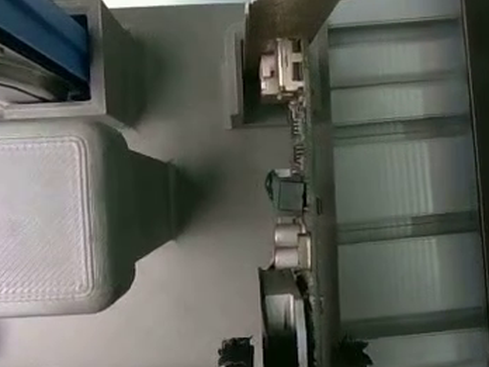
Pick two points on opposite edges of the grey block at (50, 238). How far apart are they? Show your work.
Real size: about 2.8 cm
Opposite edges: (44, 121), (55, 315)
Size in the image = sqrt((55 - 44)^2 + (315 - 121)^2) = 194 px
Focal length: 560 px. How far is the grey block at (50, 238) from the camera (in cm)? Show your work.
Distance from the camera = focal length * real size / size in the image = 560 * 2.8 / 194 = 8.1 cm
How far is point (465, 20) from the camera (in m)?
0.209
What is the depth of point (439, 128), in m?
0.223
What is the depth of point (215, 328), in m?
0.220
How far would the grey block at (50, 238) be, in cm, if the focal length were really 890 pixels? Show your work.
Distance from the camera = focal length * real size / size in the image = 890 * 2.8 / 194 = 12.8 cm
